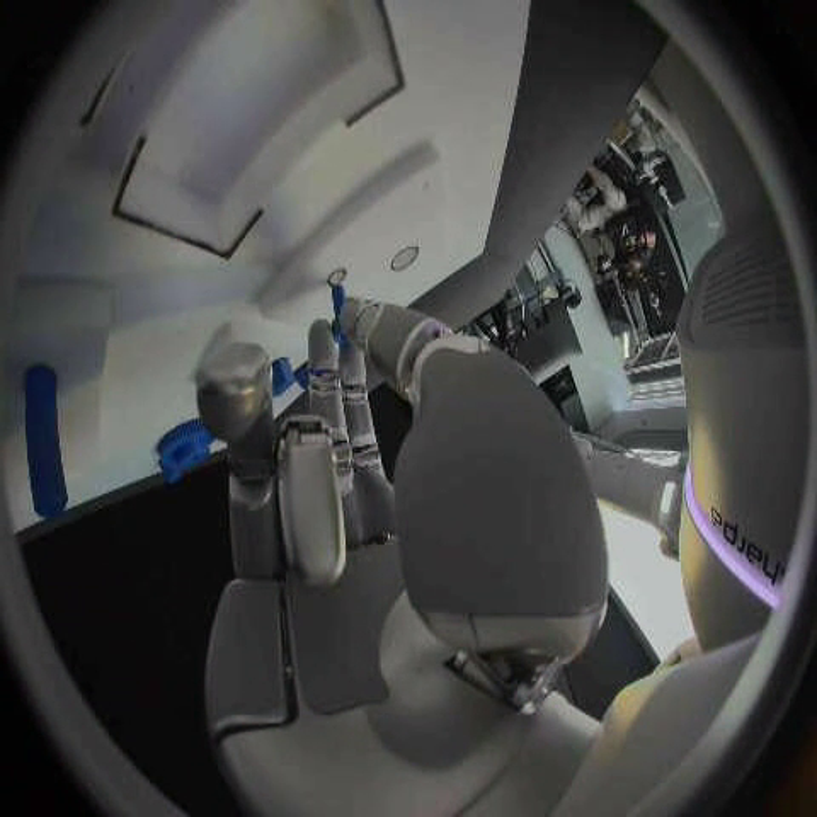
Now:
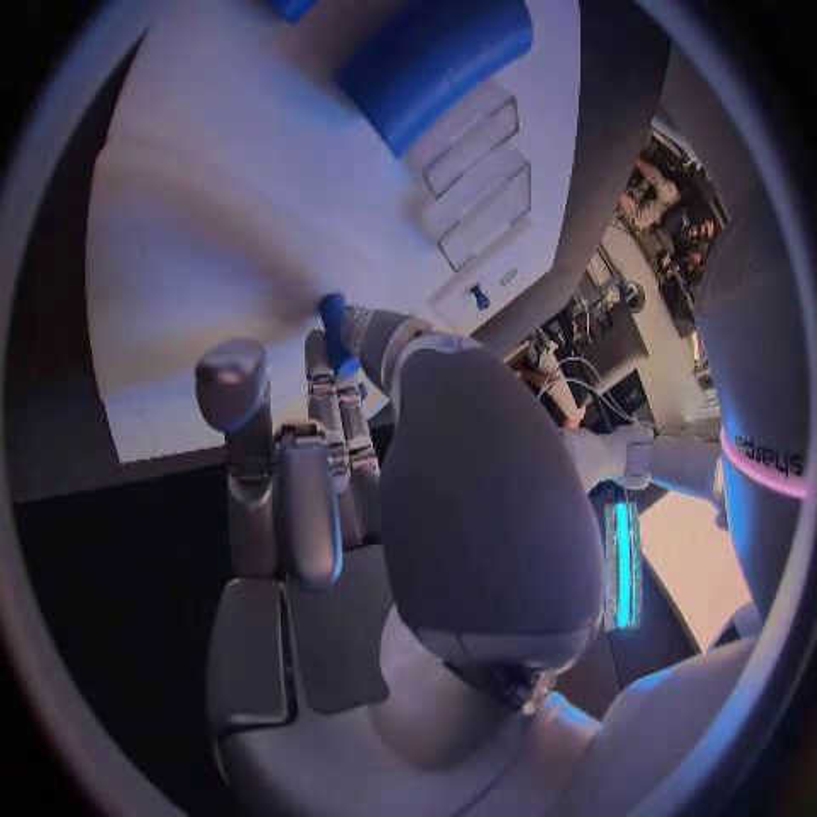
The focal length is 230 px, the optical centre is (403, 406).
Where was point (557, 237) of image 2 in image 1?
[494, 206]
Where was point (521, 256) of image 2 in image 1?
[430, 226]
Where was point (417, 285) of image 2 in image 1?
[208, 287]
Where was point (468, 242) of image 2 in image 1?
[244, 184]
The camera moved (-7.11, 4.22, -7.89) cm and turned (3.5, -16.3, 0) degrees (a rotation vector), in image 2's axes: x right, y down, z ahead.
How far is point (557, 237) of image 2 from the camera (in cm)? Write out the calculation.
In image 1: (494, 206)
Lens distortion: too large to triangulate
Estimated depth ≈ 20.9 cm
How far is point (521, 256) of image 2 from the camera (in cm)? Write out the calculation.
In image 1: (430, 226)
Lens distortion: too large to triangulate
Estimated depth ≈ 20.7 cm
